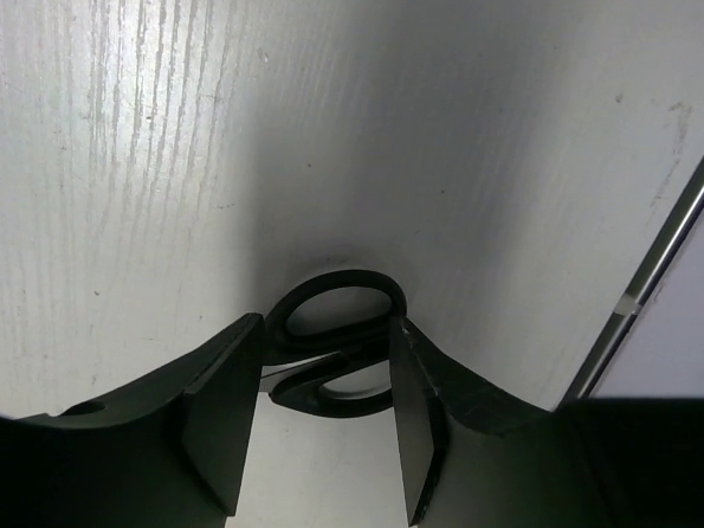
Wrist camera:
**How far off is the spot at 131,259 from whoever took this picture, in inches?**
6.1 inches

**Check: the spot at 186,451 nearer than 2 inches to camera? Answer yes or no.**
no

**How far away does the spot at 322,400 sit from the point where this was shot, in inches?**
7.3 inches

